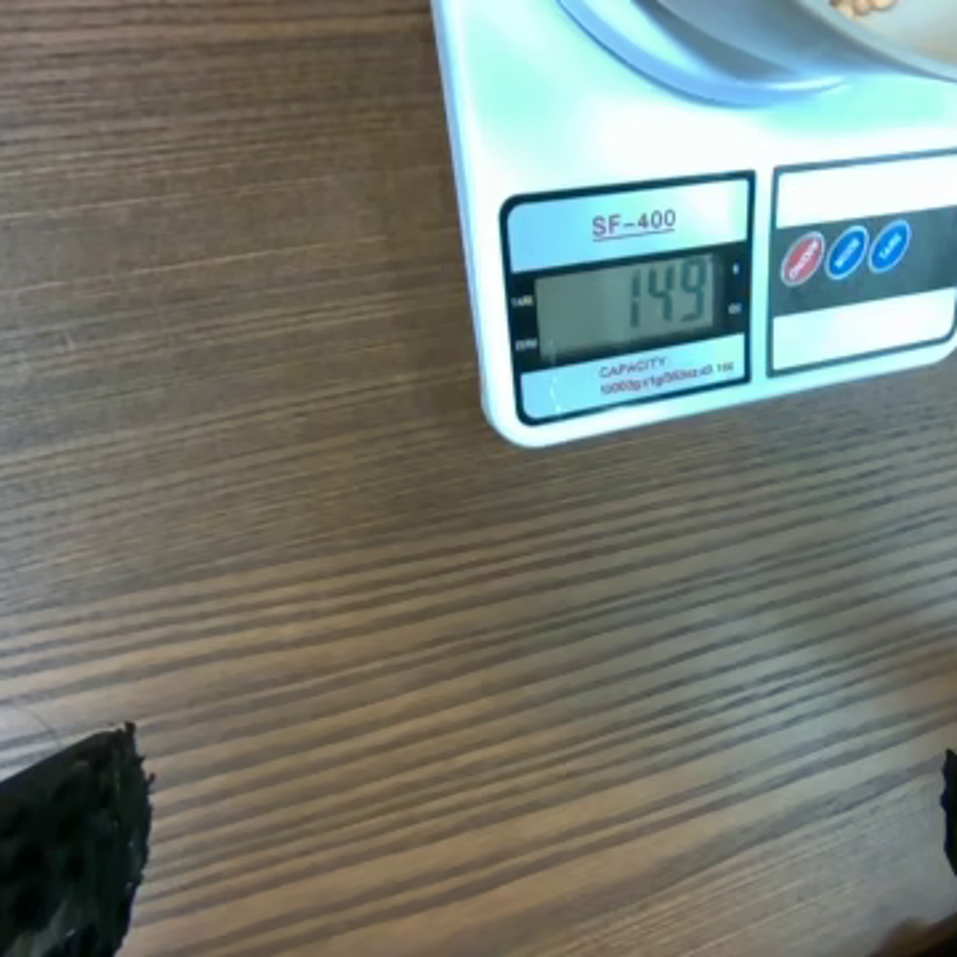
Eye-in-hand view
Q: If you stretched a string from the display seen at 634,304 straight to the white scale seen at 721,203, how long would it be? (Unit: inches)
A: roughly 1.3 in
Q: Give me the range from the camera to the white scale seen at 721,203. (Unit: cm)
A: roughly 21.3 cm
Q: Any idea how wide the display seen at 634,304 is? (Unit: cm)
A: roughly 2.0 cm
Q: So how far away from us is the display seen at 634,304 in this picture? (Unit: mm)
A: roughly 214 mm
